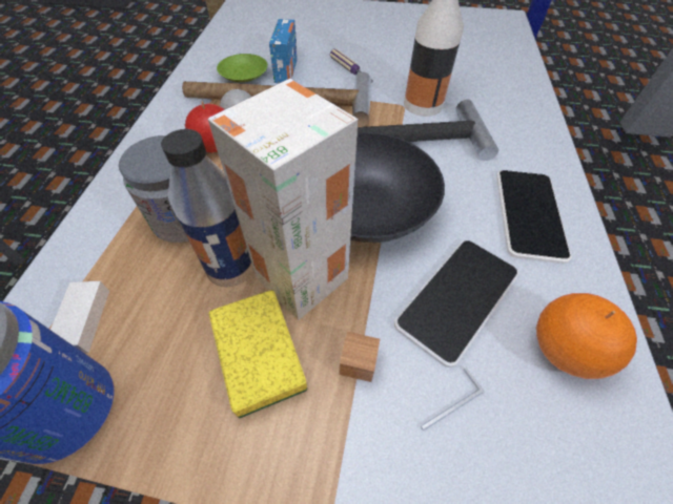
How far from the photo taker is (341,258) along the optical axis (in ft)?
1.203

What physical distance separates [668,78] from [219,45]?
1.643 m

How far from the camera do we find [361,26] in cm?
76.9

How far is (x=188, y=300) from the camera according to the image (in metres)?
0.395

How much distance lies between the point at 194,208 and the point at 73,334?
0.580ft

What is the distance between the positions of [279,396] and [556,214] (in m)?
0.386

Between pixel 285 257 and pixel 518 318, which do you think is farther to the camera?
pixel 518 318

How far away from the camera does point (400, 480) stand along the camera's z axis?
302 mm

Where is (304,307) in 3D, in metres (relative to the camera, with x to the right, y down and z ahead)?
(-0.032, 0.055, 0.372)

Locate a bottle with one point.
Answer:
(206, 209)

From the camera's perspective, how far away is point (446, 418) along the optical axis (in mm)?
329

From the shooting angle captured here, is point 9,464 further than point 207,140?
Yes

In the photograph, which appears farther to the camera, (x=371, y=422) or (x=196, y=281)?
(x=196, y=281)

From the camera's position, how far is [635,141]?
5.196ft

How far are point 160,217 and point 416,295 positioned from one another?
0.282 meters

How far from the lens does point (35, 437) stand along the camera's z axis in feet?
0.860

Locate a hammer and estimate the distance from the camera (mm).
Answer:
[331, 95], 583 mm

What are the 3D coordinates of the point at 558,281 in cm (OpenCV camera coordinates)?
(24.4, 3.3, 41.3)

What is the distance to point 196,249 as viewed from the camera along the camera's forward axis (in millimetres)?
357

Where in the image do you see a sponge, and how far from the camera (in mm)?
[256,354], 335 mm

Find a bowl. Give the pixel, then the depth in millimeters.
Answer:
(242, 67), 662 millimeters
